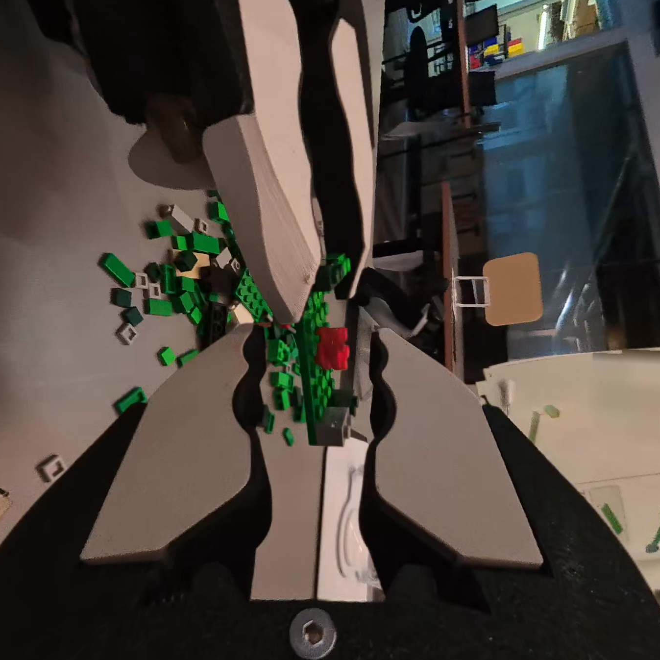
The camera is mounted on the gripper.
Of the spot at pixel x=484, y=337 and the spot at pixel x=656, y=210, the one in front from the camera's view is the spot at pixel x=484, y=337.
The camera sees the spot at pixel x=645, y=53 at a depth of 4.49 m.
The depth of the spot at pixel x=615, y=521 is 0.33 m.
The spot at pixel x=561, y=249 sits 4.23 m from the camera.
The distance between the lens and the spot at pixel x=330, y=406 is 0.15 m.
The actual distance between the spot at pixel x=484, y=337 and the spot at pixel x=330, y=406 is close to 2.89 m.
